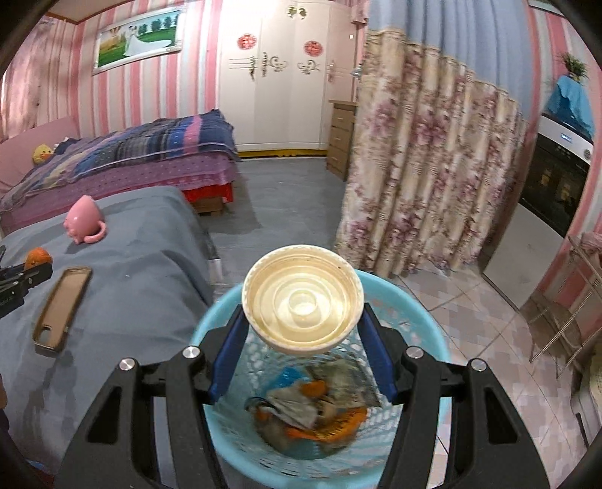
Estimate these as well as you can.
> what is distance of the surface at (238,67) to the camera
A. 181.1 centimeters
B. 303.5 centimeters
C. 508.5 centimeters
A
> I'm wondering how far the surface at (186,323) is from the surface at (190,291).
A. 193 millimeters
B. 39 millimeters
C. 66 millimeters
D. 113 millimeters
C
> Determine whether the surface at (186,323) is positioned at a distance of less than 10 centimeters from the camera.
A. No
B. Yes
A
